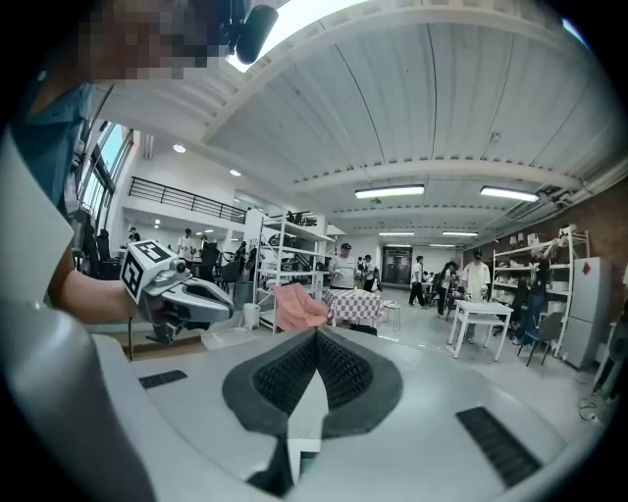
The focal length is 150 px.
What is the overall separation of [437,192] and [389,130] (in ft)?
7.920

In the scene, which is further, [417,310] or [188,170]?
[188,170]

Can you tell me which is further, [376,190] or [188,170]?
[188,170]

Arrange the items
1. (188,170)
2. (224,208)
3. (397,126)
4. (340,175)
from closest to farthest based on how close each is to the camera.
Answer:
(397,126) < (340,175) < (188,170) < (224,208)

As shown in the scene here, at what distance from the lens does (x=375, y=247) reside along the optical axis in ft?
21.796

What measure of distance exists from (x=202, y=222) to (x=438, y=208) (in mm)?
11958

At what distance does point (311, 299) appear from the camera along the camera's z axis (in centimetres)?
276.8

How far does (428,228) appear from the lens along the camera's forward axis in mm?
5720

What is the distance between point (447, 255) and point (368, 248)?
16.048 feet

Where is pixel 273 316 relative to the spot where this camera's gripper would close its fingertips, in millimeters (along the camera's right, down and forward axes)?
(-944, 1375, 3036)

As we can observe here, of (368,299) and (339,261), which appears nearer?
(368,299)

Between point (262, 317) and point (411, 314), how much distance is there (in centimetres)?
464.3

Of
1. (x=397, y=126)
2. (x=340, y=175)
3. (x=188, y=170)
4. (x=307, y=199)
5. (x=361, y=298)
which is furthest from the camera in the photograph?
(x=188, y=170)

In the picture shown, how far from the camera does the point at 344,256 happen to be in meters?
3.439

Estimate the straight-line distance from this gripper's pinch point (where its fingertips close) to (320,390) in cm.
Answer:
196.6

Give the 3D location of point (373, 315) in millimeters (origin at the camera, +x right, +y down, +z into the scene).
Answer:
(1102, 1184, 2603)

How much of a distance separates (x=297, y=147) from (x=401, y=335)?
175.24 inches

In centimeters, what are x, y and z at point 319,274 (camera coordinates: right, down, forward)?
(10.6, 55.8, 390.7)

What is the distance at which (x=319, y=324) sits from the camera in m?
2.249

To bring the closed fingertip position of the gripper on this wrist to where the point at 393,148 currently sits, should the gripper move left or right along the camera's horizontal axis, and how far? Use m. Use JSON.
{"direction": "right", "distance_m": 1.355}

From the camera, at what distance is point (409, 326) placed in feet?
10.701

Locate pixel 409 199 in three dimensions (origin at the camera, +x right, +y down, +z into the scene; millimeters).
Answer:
(2716, -1548, 3731)

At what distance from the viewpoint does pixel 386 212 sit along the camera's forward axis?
466.8 centimetres

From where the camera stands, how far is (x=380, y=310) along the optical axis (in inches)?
103.62

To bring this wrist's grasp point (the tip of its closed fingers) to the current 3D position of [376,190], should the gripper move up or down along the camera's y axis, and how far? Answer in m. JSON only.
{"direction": "up", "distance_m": 1.357}

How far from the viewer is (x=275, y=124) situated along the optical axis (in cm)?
183.7

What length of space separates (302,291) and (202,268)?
7.430ft
